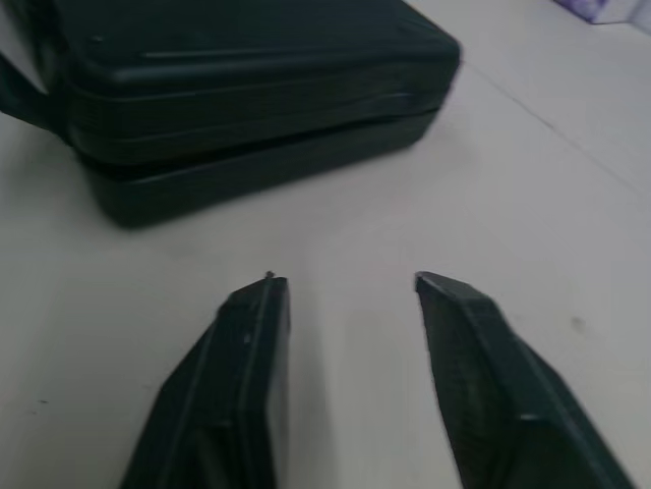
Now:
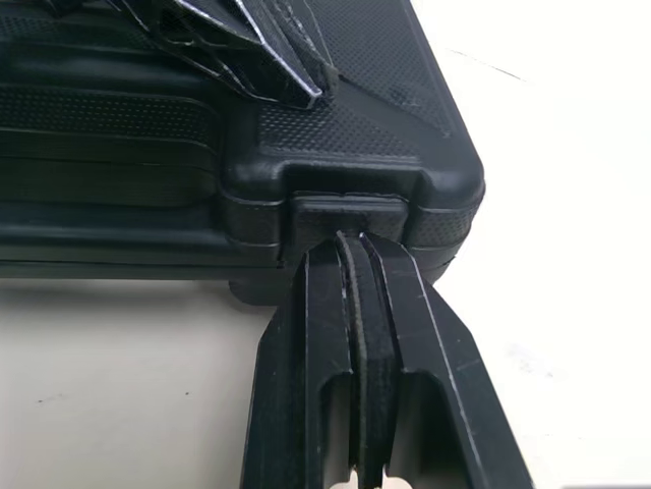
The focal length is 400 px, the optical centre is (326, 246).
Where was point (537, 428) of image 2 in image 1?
hidden
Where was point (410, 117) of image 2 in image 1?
moved
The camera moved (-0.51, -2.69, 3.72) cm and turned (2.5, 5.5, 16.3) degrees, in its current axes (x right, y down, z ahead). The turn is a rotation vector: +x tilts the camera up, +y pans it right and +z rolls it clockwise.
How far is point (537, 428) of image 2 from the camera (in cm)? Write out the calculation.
In image 1: hidden, so can't triangulate
Depth ≈ 11.1 cm
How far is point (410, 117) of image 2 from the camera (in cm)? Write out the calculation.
In image 1: it moved, so can't triangulate
Depth ≈ 9.8 cm
